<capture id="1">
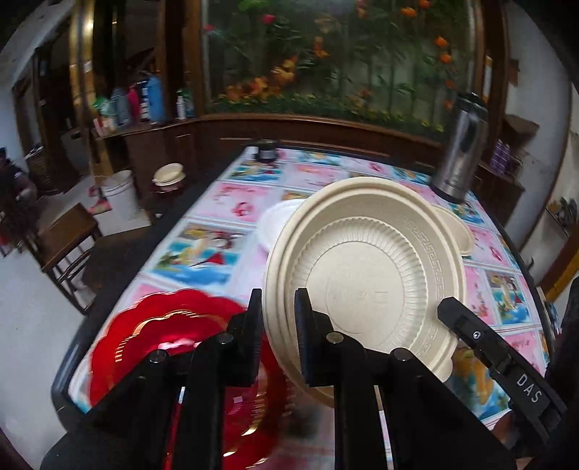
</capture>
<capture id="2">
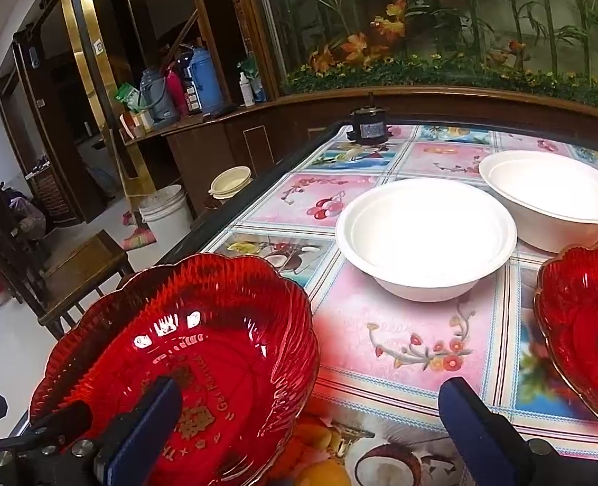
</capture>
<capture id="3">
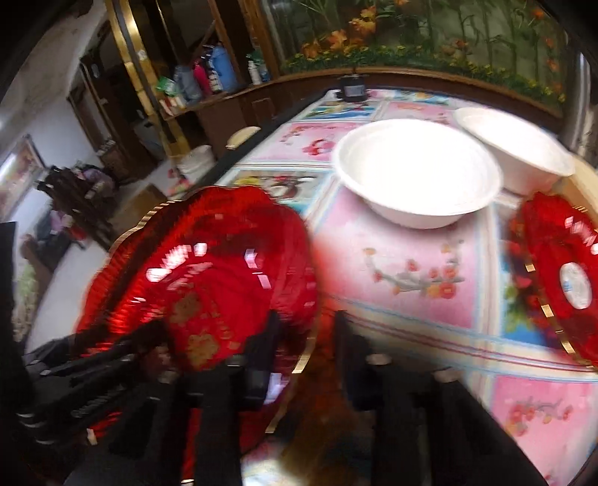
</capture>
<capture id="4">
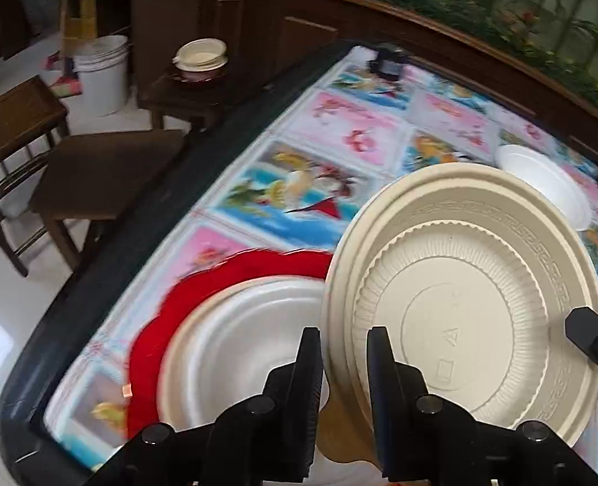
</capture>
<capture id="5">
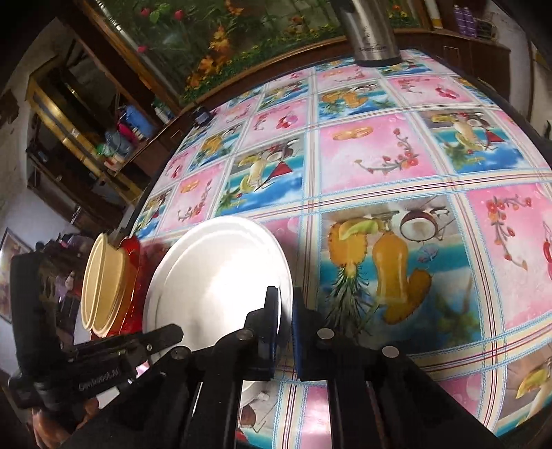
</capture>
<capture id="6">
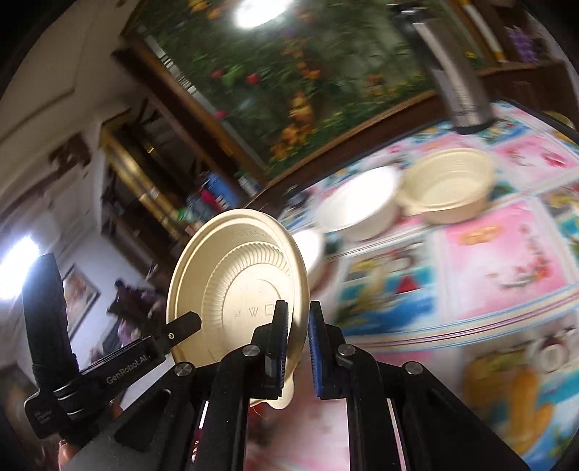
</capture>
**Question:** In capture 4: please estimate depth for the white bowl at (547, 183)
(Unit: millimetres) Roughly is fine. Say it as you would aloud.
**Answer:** three hundred eighty-seven millimetres

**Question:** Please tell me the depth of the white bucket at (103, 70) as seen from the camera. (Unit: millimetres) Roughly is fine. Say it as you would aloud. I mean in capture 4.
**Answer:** one thousand three hundred ninety-two millimetres

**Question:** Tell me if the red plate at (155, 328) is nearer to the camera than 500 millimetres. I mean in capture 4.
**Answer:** yes

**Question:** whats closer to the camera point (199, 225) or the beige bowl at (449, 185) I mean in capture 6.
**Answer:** the beige bowl at (449, 185)

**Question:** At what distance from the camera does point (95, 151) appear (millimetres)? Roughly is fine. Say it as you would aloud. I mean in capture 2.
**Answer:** three thousand six hundred eighty-five millimetres

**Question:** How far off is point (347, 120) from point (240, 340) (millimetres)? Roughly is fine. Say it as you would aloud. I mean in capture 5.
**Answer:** two hundred ninety-four millimetres

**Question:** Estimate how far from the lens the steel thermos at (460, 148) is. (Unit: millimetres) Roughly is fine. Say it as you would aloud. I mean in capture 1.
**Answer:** three hundred eighty-seven millimetres

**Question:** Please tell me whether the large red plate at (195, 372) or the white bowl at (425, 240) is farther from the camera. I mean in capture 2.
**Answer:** the white bowl

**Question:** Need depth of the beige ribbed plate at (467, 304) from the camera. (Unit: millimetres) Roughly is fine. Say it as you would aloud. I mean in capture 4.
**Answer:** one hundred fifty-five millimetres

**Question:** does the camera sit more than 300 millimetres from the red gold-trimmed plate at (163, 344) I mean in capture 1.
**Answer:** no

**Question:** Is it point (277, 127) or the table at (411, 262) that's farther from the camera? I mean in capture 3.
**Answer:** point (277, 127)

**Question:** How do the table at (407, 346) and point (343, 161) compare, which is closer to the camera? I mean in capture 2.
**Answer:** the table at (407, 346)

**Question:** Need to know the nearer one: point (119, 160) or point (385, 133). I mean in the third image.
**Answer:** point (385, 133)

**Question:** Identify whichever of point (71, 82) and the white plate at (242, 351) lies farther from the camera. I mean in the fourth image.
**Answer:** point (71, 82)

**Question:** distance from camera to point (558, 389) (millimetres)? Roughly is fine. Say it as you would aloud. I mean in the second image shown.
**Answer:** one hundred twenty-nine millimetres

